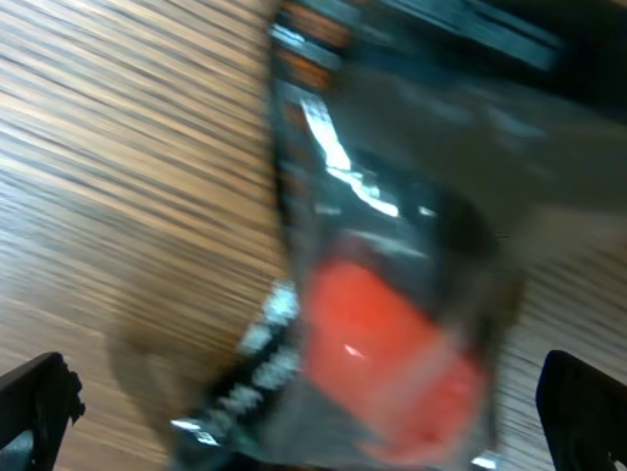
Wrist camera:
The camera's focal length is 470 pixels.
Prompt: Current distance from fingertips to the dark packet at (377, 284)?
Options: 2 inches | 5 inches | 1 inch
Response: 1 inch

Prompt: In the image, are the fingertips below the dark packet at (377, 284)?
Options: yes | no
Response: yes

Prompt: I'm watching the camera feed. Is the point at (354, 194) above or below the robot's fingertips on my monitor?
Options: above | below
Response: above

